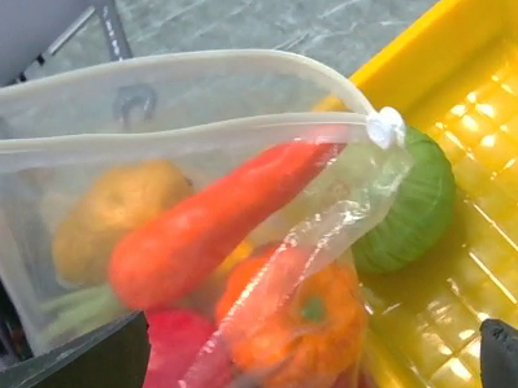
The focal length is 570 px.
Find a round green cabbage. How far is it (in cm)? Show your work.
Location: (412, 229)
Endpoints: (384, 272), (441, 149)
Span in pixels = sqrt((441 - 384)^2 + (272 - 149)^2) = 136 px
True span: about 8.5 cm
Depth = focal length * true span / span in pixels = 570 * 8.5 / 136 = 35.6 cm
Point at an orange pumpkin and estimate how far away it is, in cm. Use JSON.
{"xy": [292, 328], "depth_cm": 27.7}
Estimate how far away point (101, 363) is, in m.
0.12
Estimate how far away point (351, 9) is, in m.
0.49
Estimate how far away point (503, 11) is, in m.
0.41
